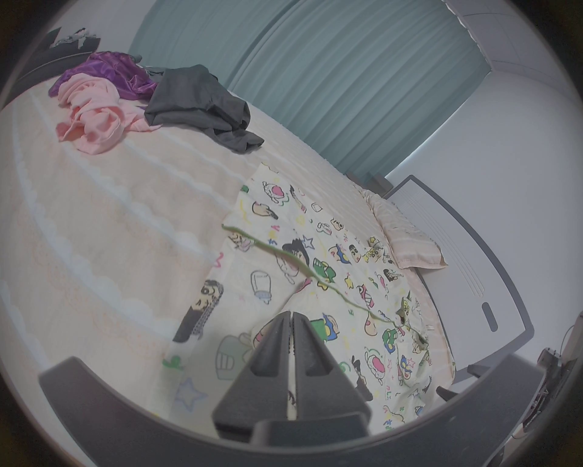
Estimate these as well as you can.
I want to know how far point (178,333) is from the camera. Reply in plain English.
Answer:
Point (178,333) has a depth from the camera of 8.6cm.
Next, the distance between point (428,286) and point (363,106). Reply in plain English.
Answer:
Going straight from point (428,286) to point (363,106) covers 149.9cm.
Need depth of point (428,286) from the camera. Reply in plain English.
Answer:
In camera coordinates, point (428,286) has a depth of 70.5cm.
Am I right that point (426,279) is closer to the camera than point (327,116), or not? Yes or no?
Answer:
yes
